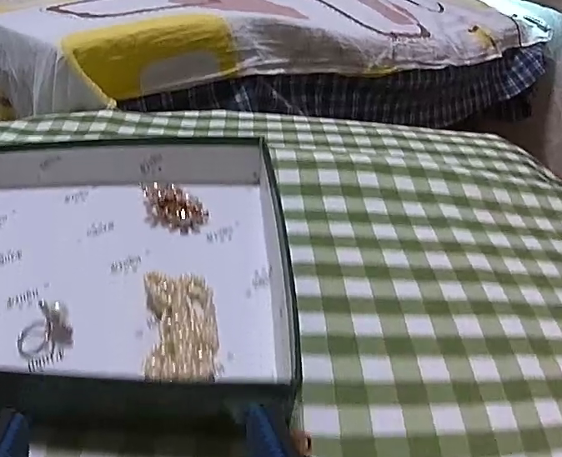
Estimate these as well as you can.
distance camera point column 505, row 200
38 centimetres

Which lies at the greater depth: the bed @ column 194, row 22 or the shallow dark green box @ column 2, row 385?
the bed

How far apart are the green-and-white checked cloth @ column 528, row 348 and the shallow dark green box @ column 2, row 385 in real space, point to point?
25 centimetres

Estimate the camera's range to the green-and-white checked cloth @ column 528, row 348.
24 centimetres

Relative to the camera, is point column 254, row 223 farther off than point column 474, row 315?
yes

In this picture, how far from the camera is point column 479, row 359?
24 centimetres

